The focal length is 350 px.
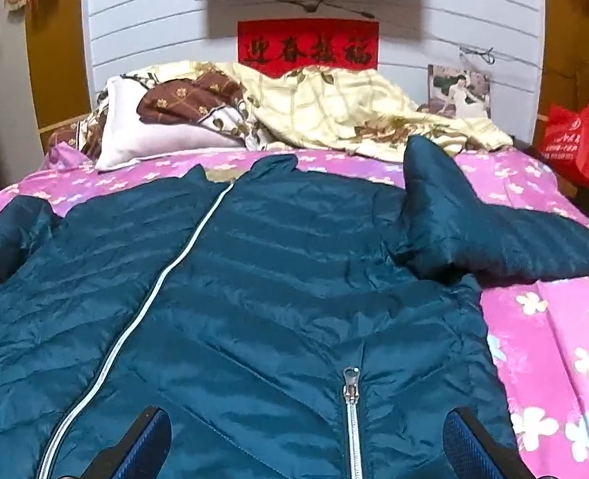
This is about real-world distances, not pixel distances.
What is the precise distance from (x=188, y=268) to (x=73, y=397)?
17.6 centimetres

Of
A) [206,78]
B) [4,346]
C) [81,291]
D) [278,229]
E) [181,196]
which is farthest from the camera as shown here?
[206,78]

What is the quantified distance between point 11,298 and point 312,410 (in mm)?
348

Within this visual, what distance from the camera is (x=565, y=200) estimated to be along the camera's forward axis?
24.17 inches

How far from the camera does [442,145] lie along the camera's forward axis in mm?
808

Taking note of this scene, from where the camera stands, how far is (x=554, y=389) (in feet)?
0.668

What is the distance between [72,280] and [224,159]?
497 millimetres

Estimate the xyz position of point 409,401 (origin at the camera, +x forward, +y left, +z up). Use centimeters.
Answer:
(18.6, -6.9, -9.4)

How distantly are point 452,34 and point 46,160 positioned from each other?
1.407m

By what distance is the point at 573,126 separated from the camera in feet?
2.954

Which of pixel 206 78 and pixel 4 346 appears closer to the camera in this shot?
pixel 4 346

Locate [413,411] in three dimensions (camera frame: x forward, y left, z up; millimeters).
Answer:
(178, -70, -98)

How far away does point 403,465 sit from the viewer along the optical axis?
0.149 metres

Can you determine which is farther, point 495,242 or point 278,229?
point 278,229

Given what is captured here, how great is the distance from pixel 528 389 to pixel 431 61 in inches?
46.84

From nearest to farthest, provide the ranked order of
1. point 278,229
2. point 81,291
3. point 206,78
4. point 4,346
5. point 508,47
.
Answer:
point 4,346 < point 81,291 < point 278,229 < point 206,78 < point 508,47

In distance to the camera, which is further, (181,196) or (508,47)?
(508,47)

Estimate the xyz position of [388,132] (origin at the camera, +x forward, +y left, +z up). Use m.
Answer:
(0.940, -0.258, 0.310)

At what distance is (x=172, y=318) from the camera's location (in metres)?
0.266

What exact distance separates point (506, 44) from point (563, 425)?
1313 millimetres

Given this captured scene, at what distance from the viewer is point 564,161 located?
0.904 meters

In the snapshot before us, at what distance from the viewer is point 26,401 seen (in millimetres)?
177

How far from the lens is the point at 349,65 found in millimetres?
1128
